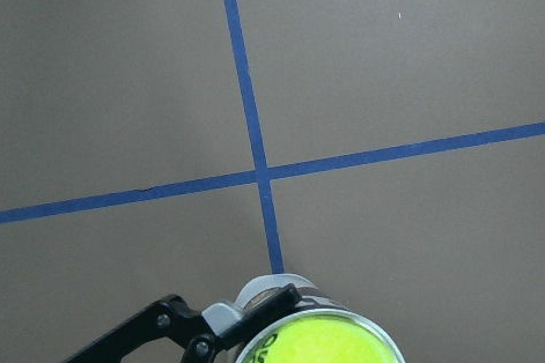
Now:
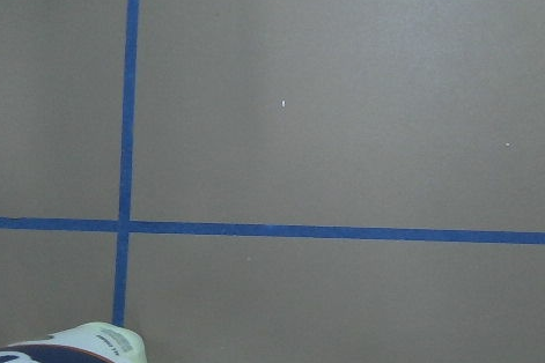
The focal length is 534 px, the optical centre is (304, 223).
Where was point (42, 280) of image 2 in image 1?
[190, 247]
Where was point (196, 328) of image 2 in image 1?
[358, 265]
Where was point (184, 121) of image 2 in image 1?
[302, 55]
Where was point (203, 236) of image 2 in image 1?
[345, 169]
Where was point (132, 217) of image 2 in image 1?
[269, 164]
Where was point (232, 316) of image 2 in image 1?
[392, 245]
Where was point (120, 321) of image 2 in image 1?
[280, 273]
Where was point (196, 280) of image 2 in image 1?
[348, 215]
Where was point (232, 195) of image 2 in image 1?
[367, 121]
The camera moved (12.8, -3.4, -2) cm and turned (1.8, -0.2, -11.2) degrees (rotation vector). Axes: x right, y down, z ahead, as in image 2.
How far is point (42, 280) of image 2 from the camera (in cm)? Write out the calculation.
In image 1: (190, 247)
Lens distortion: small
Corrected for the turn = (190, 247) rotated by (-1.8, 0.2, 11.2) degrees = (188, 241)
Disparity in x = 188 - 42 = 146 px
Pixels from centre = 188 - 304 = -116 px
Depth = (focal length * move right - pixels from centre * move ahead) / disparity = (534 * 12.8 - (-116) * (-2)) / 146 = (6835.2 - 232) / 146 = 6603.2 / 146 = 45.2 cm
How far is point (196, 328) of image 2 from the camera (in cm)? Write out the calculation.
In image 1: (358, 265)
Lens distortion: small
Corrected for the turn = (358, 265) rotated by (-1.8, 0.2, 11.2) degrees = (349, 292)
Disparity in x = 349 - 196 = 153 px
Pixels from centre = 349 - 304 = 45 px
Depth = (focal length * move right - pixels from centre * move ahead) / disparity = (534 * 12.8 - 45 * (-2)) / 153 = (6835.2 - (-90)) / 153 = 6925.2 / 153 = 45.3 cm
